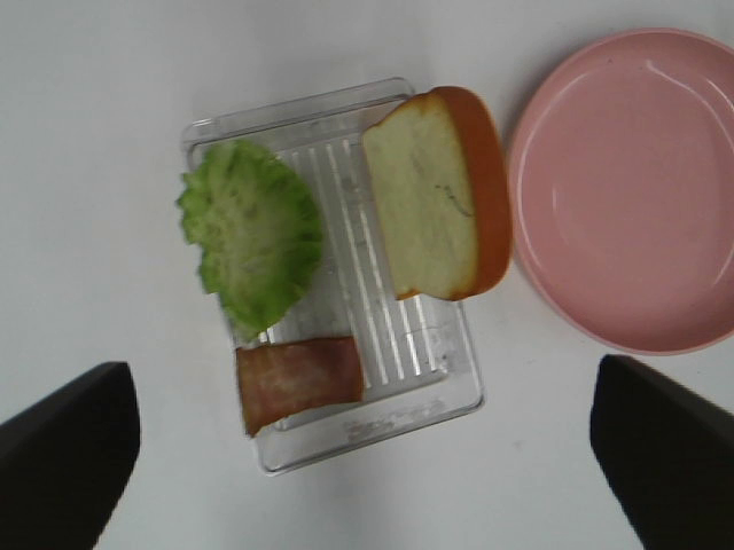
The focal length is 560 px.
farther one between the spot at pixel [655, 478] and the spot at pixel [595, 503] = The spot at pixel [595, 503]
the spot at pixel [303, 407] distance from viewpoint = 35.6 centimetres
sensor-to-spot at pixel [696, 303] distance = 39.2 centimetres
the spot at pixel [684, 513] distance from lens = 9.2 centimetres
Distance (the spot at pixel [595, 503], the spot at pixel [303, 407]) = 21.0 centimetres
